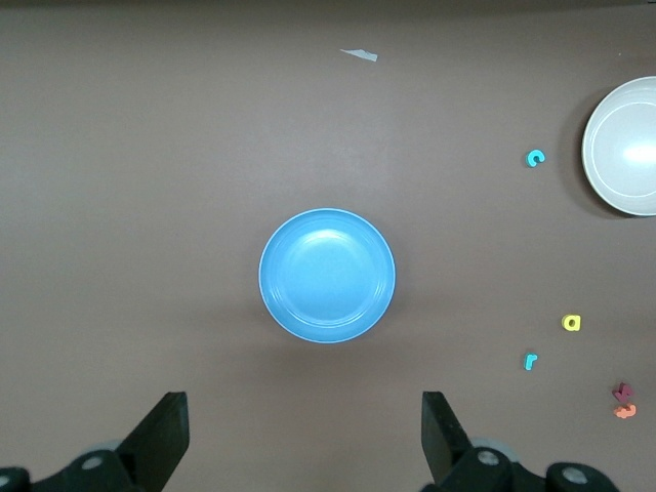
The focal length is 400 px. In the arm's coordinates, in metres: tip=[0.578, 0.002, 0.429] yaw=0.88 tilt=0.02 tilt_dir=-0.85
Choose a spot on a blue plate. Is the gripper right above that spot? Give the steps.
Blue plate: pixel (325, 274)
Going straight down, the gripper lands at: (325, 262)
Error right in the image ≈ 0.000 m
Error up in the image ≈ -0.018 m
Image right, in the arm's axes = (cos(yaw), sin(yaw)) = (cos(0.88), sin(0.88)) = (0.637, 0.771)
Image up, in the arm's axes = (-sin(yaw), cos(yaw)) = (-0.771, 0.637)
Move = error right × image right + error up × image up = 0.000 × (0.637, 0.771) + (-0.018) × (-0.771, 0.637) = (0.014, -0.011) m
Goal = tip + move = (0.578, 0.002) + (0.014, -0.011) = (0.592, -0.009) m
Length of the move = √(0.014² + (-0.011)²) = 0.018 m
Lined up (within 0.02 m)? 0.018 < 0.02, so yes
